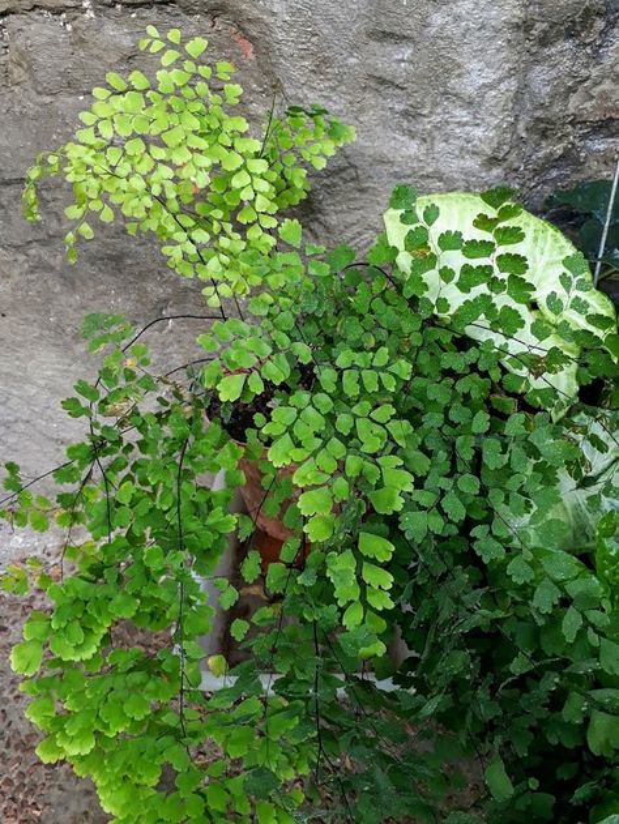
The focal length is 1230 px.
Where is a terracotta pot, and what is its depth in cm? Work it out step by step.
Location: (261, 520)
Edge pixels: (206, 415), (278, 559)
Size in pixels = √((278 - 206)² + (559 - 415)²) = 161 px
Actual size ≈ 11.0 cm
Depth = focal length · actual size / size in pixels = 1230 · 11.0 / 161 = 84.0 cm
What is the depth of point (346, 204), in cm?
84.9
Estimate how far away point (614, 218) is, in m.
0.803
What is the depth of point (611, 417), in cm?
68.6
